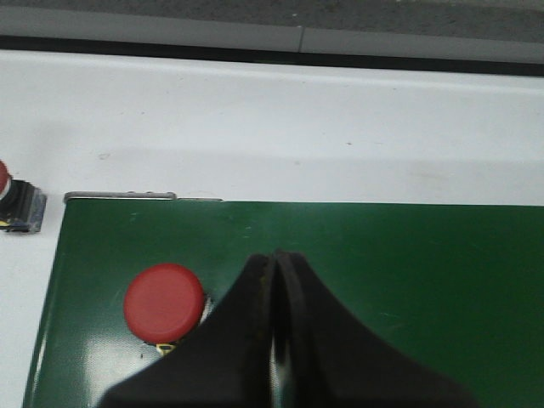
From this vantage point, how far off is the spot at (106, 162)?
37.8 centimeters.
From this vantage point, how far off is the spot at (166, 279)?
21.0 centimeters.
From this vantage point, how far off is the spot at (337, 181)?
38.5 centimeters.
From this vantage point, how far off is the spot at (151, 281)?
21.0 centimeters.
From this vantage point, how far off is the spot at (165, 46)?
43.2 centimeters.
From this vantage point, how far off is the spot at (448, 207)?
30.8 centimeters.
